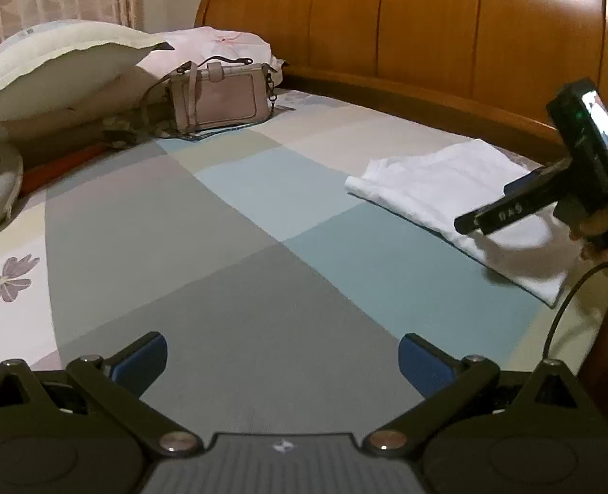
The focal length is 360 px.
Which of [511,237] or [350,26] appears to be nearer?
[511,237]

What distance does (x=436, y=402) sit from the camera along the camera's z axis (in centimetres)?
7.3

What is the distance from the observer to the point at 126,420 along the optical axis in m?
0.063

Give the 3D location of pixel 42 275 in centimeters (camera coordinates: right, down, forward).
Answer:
(-29.9, 3.2, 32.9)

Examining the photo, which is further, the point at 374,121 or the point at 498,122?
the point at 374,121

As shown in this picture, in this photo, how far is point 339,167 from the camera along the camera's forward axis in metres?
0.511

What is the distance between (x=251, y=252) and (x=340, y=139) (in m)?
0.348

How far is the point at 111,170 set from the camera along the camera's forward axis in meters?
0.552

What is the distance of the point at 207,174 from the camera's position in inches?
20.24

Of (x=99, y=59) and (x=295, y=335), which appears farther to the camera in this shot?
(x=99, y=59)

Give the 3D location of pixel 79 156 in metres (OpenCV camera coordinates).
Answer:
(-0.462, -0.190, 0.614)

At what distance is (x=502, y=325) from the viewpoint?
0.258 metres

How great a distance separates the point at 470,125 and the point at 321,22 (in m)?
0.535

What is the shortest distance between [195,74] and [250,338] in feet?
1.995

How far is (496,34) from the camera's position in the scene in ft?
1.692

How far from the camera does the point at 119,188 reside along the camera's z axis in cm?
49.4

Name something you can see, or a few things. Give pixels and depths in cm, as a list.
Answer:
- pink handbag [223,97]: 68.8 cm
- wooden headboard [454,25]: 57.7 cm

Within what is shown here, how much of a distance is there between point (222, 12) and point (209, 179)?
122.1 cm
